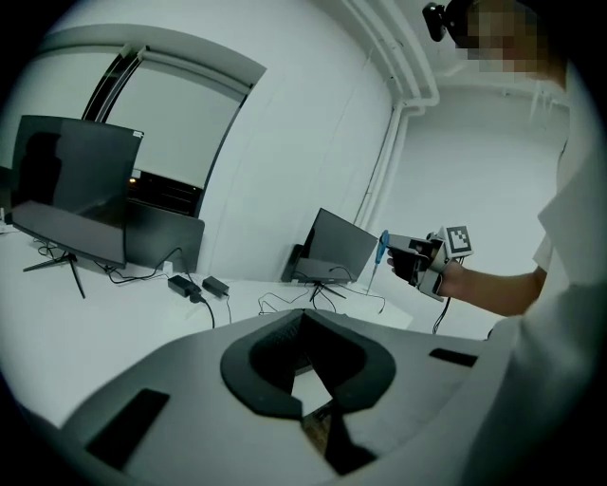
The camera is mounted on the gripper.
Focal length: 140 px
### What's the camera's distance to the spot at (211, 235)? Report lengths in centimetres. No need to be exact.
59 cm.

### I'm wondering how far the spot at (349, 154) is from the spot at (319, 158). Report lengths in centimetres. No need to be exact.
30 cm.

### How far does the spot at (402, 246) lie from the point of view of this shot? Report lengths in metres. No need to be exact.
0.26 m.

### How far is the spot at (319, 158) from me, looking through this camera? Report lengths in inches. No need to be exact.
32 in.

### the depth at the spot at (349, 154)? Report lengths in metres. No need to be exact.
0.93 m.

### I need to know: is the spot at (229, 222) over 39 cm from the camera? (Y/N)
Y.

